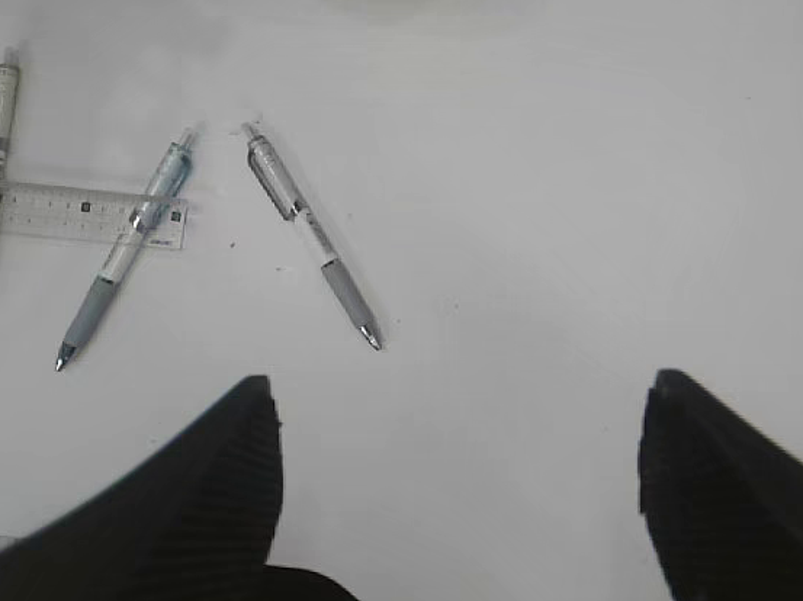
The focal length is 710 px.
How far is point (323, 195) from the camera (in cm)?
40.9
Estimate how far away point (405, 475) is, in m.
0.390
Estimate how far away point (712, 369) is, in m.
0.394
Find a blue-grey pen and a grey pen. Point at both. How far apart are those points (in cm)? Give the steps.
Blue-grey pen: at (172, 173), depth ~ 40.4 cm
Grey pen: at (275, 177), depth ~ 40.2 cm
Gap in the image plane ~ 5.8 cm
Depth gap = 40.4 - 40.2 = 0.2 cm
Distance = sqrt(gap in the image plane**2 + depth gap**2) = sqrt(5.8**2 + 0.2**2) = 5.8 cm
